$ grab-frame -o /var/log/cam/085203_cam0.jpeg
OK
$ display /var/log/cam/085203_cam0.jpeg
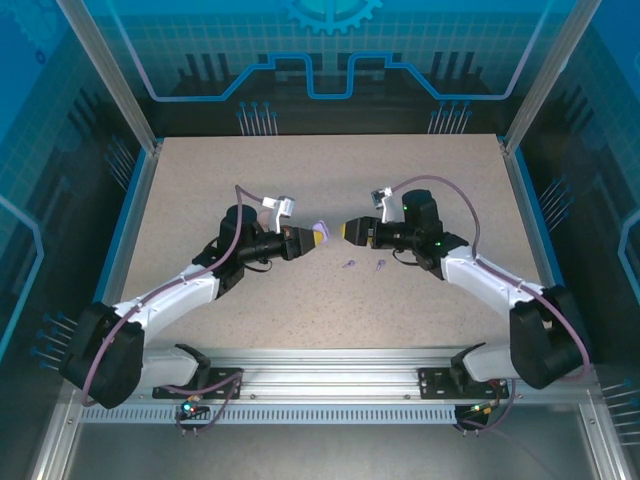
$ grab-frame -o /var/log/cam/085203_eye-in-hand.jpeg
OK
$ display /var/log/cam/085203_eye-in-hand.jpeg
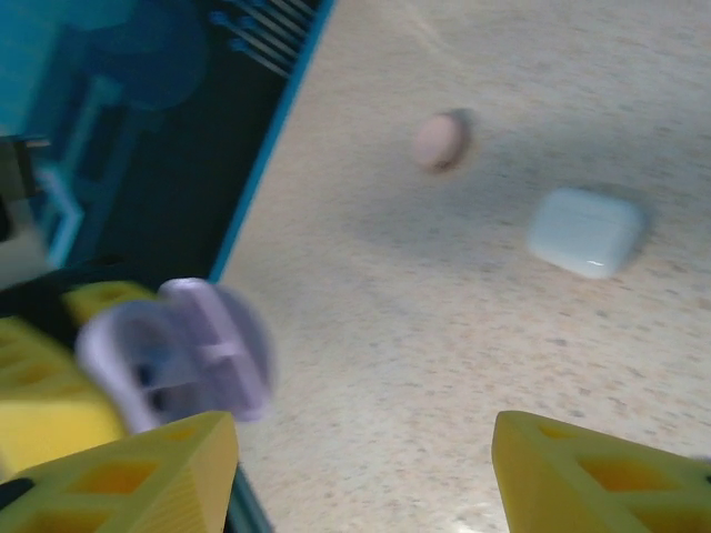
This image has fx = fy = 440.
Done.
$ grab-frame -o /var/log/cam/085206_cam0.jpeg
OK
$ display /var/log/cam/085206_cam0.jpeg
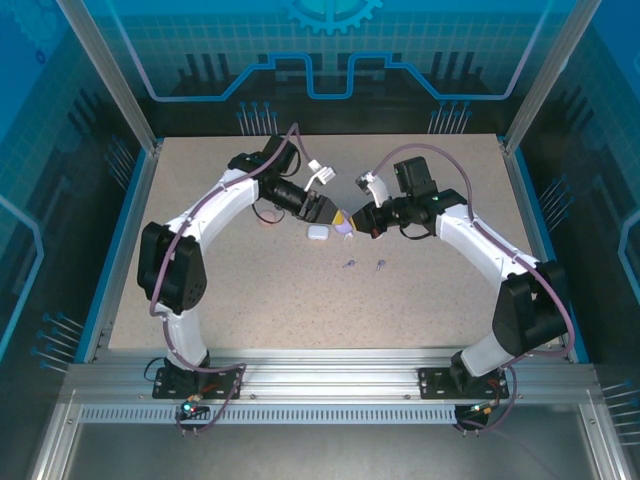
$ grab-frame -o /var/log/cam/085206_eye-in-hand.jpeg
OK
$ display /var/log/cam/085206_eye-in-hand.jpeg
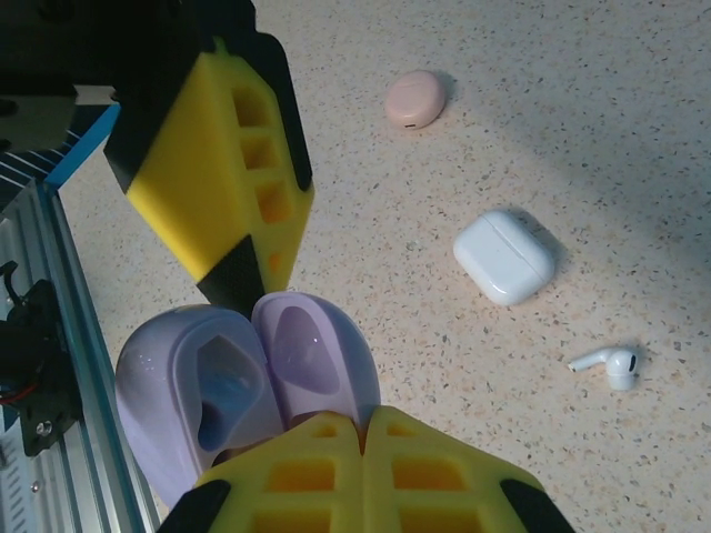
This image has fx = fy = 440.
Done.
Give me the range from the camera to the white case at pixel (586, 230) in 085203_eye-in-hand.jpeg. Roughly 0.228 m from the viewpoint.
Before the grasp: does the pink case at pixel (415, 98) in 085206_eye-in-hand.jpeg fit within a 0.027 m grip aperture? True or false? false
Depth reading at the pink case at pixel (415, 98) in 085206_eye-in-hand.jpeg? Its depth is about 0.336 m.
